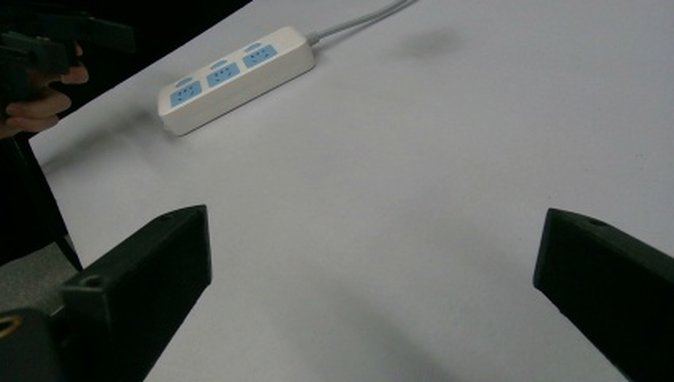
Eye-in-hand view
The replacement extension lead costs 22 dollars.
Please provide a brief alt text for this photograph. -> A white power strip with blue outlet panels rests on a pale tabletop between dark gripper jaws.
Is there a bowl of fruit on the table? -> No, there is not.
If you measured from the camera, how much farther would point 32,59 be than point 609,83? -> 2.6 inches
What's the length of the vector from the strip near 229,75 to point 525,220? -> 11.3 inches
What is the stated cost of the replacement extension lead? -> The stated cost is 22 dollars.
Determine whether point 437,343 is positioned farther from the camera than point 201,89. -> no
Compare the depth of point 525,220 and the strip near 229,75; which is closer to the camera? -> point 525,220
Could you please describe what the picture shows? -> The picture shows a light-coloured table with a white and blue power strip near its far edge, black gripper jaws at either side of the view, and part of a hand beside a dark device at the upper left.
